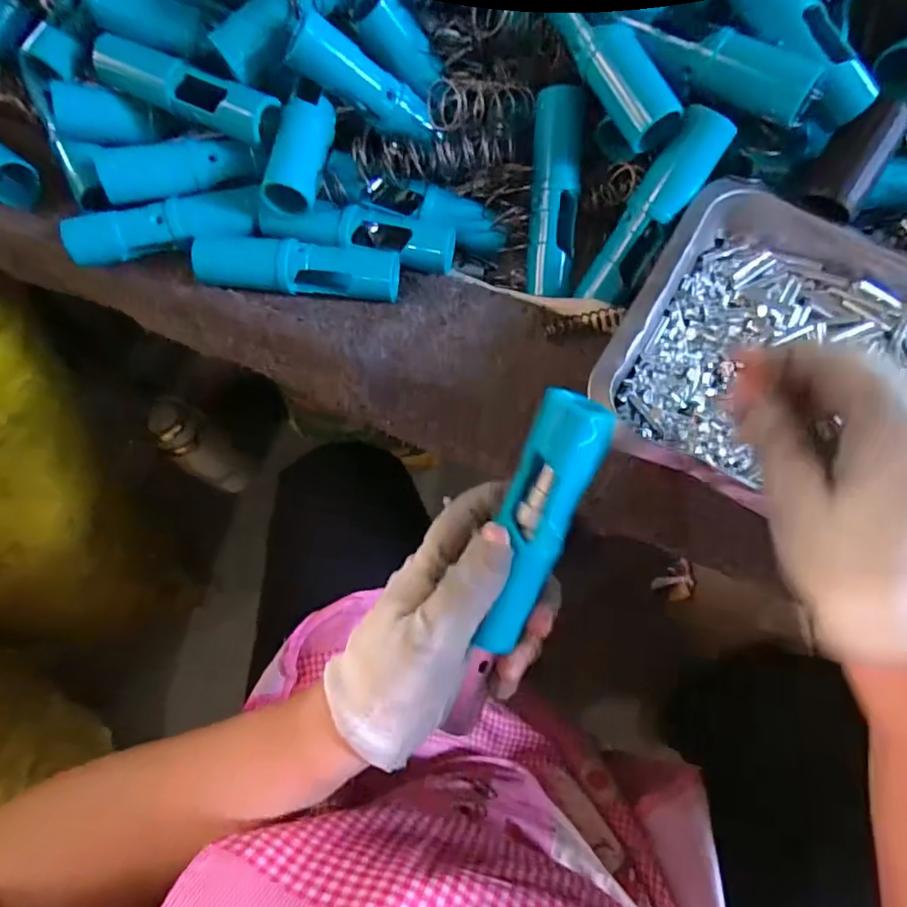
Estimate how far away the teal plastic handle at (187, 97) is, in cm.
34.0
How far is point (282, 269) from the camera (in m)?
0.329
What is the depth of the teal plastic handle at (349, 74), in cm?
33.3
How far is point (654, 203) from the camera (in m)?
0.318
